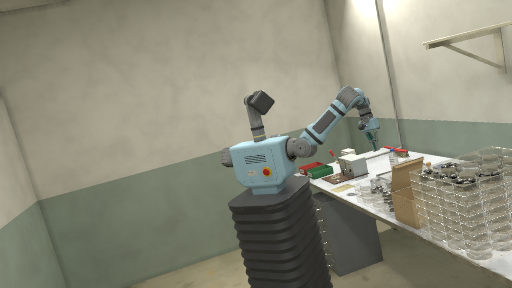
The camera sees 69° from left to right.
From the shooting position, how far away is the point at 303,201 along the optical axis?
1.764 metres

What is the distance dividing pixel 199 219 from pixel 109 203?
87.1cm

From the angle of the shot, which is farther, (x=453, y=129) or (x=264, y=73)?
(x=264, y=73)

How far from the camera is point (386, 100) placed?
10.832 feet

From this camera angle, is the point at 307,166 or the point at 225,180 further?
the point at 225,180

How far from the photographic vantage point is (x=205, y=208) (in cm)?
378.7

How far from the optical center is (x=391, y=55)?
307.1 centimetres

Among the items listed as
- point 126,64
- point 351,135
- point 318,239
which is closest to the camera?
point 318,239

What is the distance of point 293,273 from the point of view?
1668mm

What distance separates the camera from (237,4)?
145.14 inches

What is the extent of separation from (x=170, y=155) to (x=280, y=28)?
66.48 inches

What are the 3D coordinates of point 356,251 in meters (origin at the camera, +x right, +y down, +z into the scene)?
(0.794, 0.849, 2.966)

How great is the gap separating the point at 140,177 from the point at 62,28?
4.915ft

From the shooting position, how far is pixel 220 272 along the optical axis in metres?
3.498

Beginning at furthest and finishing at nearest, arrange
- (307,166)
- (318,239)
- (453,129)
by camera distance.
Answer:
(307,166)
(453,129)
(318,239)

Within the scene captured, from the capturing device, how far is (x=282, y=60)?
3853 millimetres

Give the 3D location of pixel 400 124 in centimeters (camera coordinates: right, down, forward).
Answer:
(122.9, -16.6, 319.4)

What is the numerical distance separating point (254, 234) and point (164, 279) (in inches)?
90.55

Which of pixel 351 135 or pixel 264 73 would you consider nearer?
pixel 264 73

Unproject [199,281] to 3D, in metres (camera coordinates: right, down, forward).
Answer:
(-0.515, 1.253, 3.422)

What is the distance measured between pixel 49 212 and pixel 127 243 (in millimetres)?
753

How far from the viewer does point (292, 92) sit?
154.00 inches

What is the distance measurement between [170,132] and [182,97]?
1.175ft
